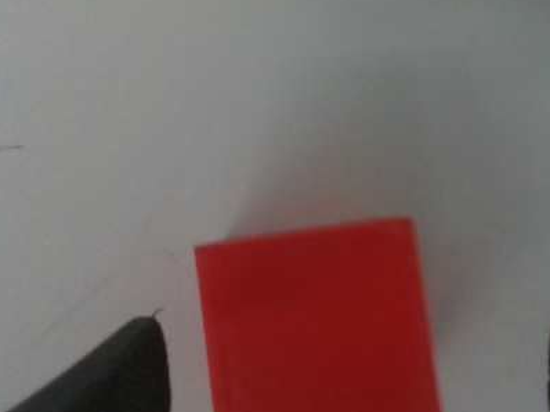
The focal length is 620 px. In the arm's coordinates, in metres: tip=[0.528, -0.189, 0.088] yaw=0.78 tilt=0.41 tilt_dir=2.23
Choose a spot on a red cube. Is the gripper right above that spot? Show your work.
Red cube: pixel (315, 326)
Going straight down, the gripper lands at: (356, 321)
Gap right in the picture ≈ -0.009 m
Gap up in the picture ≈ -0.001 m
Picture right, in the arm's axes = (cos(yaw), sin(yaw)) = (cos(0.78), sin(0.78)) = (0.711, 0.703)
Picture up, in the arm's axes = (-sin(yaw), cos(yaw)) = (-0.703, 0.711)
Move = gap right × picture right + gap up × picture up = -0.009 × (0.711, 0.703) + (-0.001) × (-0.703, 0.711) = (-0.006, -0.007) m
Target = tip + move = (0.528, -0.189) + (-0.006, -0.007) = (0.522, -0.196) m
Length of the move = √((-0.006)² + (-0.007)²) = 0.009 m
Lined up (within 0.02 m)? 0.009 < 0.02, so yes
